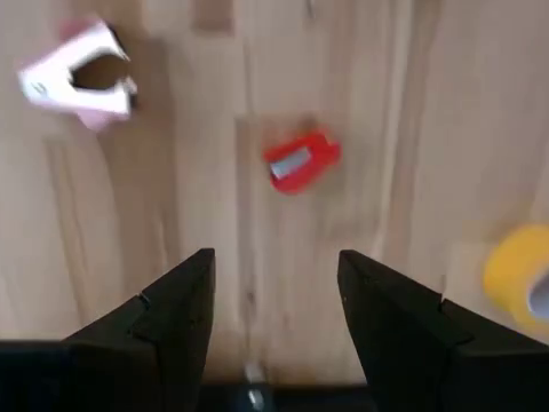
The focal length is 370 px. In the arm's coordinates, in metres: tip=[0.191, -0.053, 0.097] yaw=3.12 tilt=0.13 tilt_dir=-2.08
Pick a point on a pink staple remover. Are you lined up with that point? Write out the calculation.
Pink staple remover: pixel (55, 85)
Going straight down, the gripper lands at: (252, 200)
Gap right in the image ≈ -0.094 m
Gap up in the image ≈ 0.061 m
Image right, in the arm's axes = (cos(yaw), sin(yaw)) = (cos(3.12), sin(3.12)) = (-1.000, 0.022)
Image up, in the arm's axes = (-sin(yaw), cos(yaw)) = (-0.022, -1.000)
Move = gap right × image right + gap up × image up = -0.094 × (-1.000, 0.022) + 0.061 × (-0.022, -1.000) = (0.093, -0.063) m
Goal = tip + move = (0.191, -0.053) + (0.093, -0.063) = (0.284, -0.116) m
Length of the move = √(0.093² + (-0.063)²) = 0.112 m
Lined up (within 0.02 m)? 0.112 ≥ 0.02, so no
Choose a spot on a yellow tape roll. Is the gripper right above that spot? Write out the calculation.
Yellow tape roll: pixel (546, 275)
Going straight down, the gripper lands at: (252, 200)
Gap right in the image ≈ 0.181 m
Gap up in the image ≈ -0.047 m
Image right, in the arm's axes = (cos(yaw), sin(yaw)) = (cos(3.12), sin(3.12)) = (-1.000, 0.022)
Image up, in the arm's axes = (-sin(yaw), cos(yaw)) = (-0.022, -1.000)
Move = gap right × image right + gap up × image up = 0.181 × (-1.000, 0.022) + (-0.047) × (-0.022, -1.000) = (-0.180, 0.051) m
Goal = tip + move = (0.191, -0.053) + (-0.180, 0.051) = (0.011, -0.002) m
Length of the move = √((-0.180)² + 0.051²) = 0.187 m
Lined up (within 0.02 m)? 0.187 ≥ 0.02, so no
